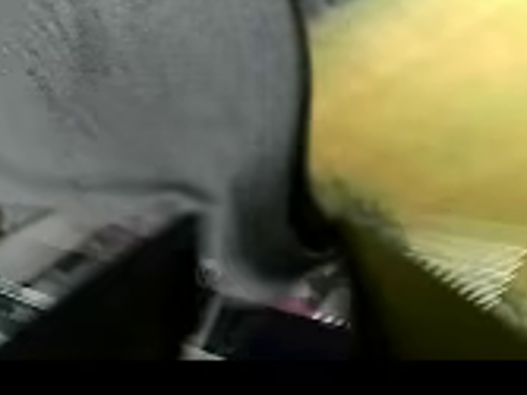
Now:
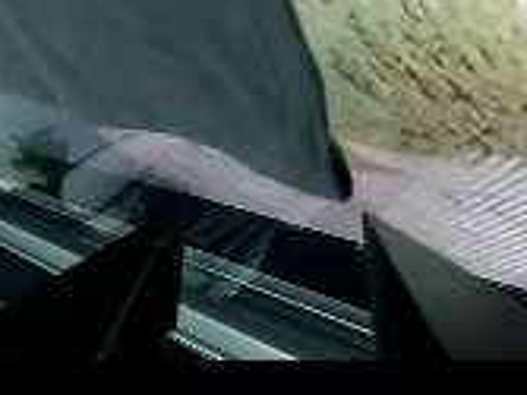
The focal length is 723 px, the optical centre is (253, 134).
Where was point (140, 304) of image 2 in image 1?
on the gripper
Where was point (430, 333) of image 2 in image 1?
on the gripper
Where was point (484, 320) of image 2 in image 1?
on the gripper
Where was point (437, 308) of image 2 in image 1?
on the gripper
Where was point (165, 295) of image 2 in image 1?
on the gripper
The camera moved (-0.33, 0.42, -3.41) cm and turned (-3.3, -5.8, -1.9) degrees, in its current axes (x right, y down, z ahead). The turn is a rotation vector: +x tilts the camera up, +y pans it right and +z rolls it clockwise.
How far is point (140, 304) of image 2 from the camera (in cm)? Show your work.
In image 1: it moves with the camera, so can't triangulate
Depth by eye: about 13.1 cm
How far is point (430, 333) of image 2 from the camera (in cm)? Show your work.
In image 1: it moves with the camera, so can't triangulate
Depth by eye: about 11.4 cm
